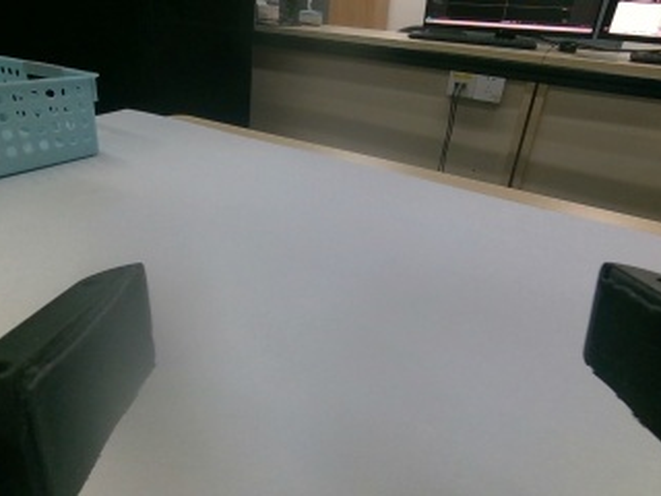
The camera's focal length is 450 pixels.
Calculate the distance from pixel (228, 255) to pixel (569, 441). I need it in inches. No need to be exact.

About 9in, straight-line.

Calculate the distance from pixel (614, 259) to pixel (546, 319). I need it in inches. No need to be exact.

About 5in, straight-line.

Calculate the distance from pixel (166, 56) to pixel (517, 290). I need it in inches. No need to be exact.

About 48in, straight-line.

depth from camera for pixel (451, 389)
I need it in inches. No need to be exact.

I'd say 9in.

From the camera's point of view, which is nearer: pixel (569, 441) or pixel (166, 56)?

pixel (569, 441)

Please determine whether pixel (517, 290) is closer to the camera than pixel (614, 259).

Yes.

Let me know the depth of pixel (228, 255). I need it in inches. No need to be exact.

Looks like 12in.

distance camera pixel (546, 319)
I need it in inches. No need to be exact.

Roughly 11in from the viewpoint.

